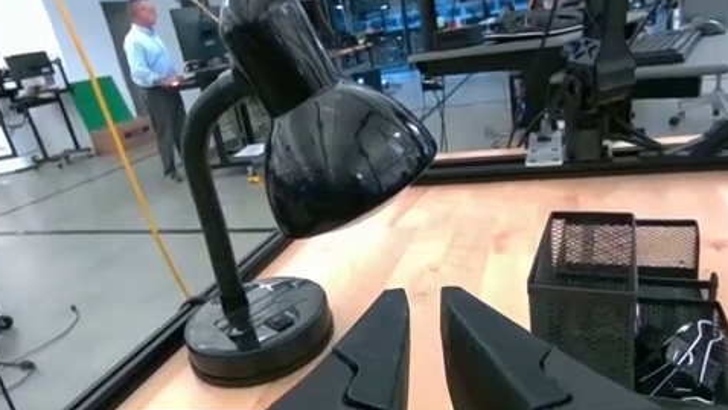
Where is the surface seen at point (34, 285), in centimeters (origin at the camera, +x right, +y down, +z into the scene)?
(-188.7, 46.3, 282.0)

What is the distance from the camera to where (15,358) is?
2.10 meters

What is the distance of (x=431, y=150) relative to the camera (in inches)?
13.42

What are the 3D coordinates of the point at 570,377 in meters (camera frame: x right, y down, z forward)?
(0.028, 0.023, 0.065)

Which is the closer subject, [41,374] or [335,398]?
[335,398]

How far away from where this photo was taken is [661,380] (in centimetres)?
27.8

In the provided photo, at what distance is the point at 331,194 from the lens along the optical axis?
1.038 ft

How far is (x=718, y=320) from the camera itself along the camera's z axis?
0.32 meters

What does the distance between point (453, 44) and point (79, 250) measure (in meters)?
2.96

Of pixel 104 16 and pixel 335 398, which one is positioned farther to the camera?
pixel 104 16

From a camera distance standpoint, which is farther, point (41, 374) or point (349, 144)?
point (41, 374)

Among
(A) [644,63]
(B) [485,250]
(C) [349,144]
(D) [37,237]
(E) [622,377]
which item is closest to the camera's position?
(E) [622,377]

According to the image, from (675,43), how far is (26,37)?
244.80 inches

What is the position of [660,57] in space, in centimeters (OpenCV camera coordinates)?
(60.8, -30.3, 100.0)

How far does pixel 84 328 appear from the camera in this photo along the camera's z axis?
2.25 meters

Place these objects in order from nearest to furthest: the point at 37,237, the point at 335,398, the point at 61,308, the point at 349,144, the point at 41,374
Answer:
the point at 335,398 → the point at 349,144 → the point at 41,374 → the point at 61,308 → the point at 37,237

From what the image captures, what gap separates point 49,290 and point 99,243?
25.83 inches

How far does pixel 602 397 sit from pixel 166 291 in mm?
2640

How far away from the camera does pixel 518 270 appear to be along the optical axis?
0.47 metres

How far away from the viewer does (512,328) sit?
82 mm

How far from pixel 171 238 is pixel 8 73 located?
11.664ft

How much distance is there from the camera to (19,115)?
532.2cm
